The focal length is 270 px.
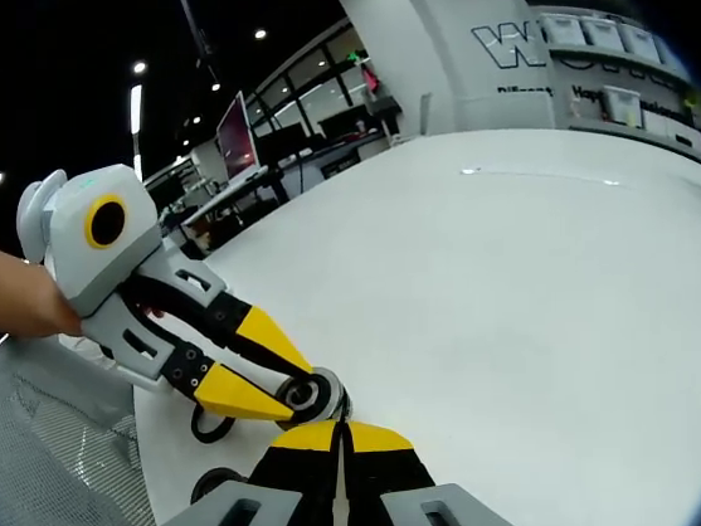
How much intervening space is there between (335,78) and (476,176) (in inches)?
140.10

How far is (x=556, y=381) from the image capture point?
93mm

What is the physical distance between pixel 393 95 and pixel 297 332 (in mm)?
2398

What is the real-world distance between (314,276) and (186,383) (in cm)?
18.8

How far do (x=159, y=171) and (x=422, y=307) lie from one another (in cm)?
520.4

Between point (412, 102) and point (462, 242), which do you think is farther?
point (412, 102)

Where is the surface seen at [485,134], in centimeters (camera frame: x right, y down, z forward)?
(46.7, -45.9, 76.5)

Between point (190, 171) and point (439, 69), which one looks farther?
point (190, 171)

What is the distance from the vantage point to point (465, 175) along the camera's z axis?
40.7 cm

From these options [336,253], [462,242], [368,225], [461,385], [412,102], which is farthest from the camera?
[412,102]

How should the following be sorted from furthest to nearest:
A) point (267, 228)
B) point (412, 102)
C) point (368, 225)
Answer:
1. point (412, 102)
2. point (267, 228)
3. point (368, 225)

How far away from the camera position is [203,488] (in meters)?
0.083

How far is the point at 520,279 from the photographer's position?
164 mm

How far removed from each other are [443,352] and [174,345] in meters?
0.148

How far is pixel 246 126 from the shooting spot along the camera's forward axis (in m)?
0.602

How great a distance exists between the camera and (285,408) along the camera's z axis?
11.2 cm

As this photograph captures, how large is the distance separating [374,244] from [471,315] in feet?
0.506

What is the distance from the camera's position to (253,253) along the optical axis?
433 mm

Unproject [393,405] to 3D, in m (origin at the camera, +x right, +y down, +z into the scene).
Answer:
(0.023, 0.073, 0.123)

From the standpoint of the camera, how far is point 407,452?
0.071 m

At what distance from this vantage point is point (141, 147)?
2859 millimetres

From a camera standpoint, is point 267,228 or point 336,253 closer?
point 336,253

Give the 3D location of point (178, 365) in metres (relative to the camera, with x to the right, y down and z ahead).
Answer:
(-0.085, 0.048, 0.103)
